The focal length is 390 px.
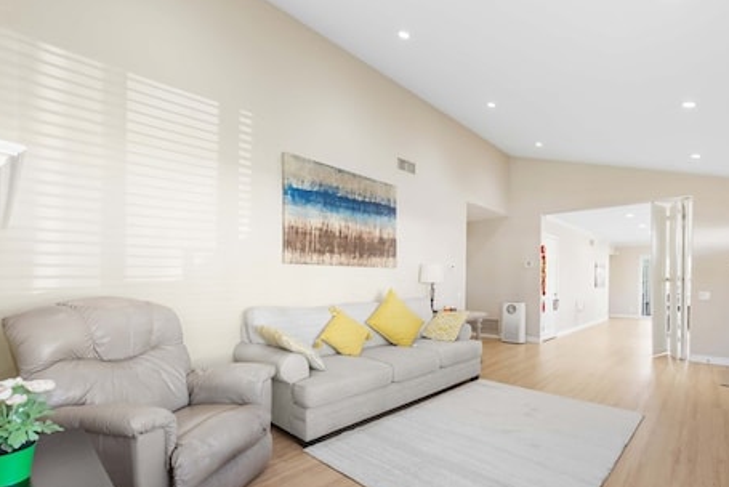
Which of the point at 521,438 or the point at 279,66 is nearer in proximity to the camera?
the point at 521,438

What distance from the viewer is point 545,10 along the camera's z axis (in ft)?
8.89

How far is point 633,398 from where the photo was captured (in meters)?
3.45

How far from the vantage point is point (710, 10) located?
7.15 feet

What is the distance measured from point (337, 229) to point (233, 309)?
1322 mm

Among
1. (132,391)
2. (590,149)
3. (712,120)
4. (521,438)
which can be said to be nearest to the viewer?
(132,391)

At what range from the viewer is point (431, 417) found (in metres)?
3.04

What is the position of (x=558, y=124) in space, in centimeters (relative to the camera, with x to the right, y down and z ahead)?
(242, -145, 472)

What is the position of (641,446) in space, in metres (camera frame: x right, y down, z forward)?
(1.95, 1.43, 2.43)

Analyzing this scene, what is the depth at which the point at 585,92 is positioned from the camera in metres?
3.64

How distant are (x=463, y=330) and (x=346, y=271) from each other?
148 cm

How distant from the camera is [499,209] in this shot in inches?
265

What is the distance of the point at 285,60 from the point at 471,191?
3.42 metres

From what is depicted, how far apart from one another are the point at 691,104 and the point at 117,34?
444 cm

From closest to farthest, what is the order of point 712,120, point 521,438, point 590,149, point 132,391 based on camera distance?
point 132,391, point 521,438, point 712,120, point 590,149

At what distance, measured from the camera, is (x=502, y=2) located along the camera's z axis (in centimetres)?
280

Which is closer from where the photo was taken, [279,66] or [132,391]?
[132,391]

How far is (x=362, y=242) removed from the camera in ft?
14.2

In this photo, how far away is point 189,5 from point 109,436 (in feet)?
9.79

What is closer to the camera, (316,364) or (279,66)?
(316,364)

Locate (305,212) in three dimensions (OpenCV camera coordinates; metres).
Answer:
(-0.53, -0.27, 3.83)

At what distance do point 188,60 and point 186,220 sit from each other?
46.5 inches

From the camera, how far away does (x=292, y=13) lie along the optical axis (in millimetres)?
3840
